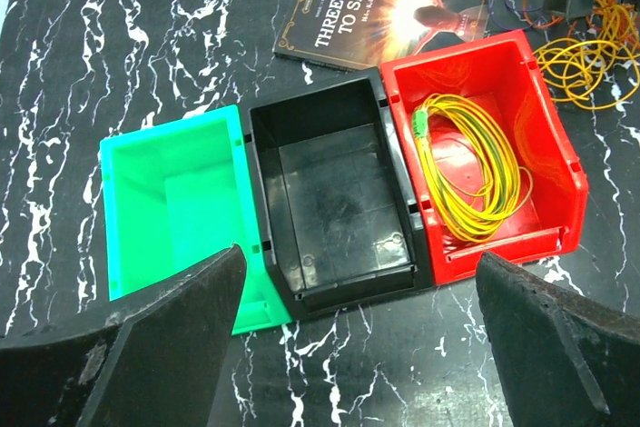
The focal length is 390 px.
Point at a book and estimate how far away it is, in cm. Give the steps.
Location: (349, 29)
Opposite edges: (281, 29), (485, 29)
Size in the image = 485 - 281 = 204 px
Actual size ~ 21.2 cm
Depth = focal length * actual size / size in the image = 390 * 21.2 / 204 = 40.5 cm
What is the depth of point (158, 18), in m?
0.450
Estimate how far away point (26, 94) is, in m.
0.442
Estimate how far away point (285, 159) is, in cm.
38.8
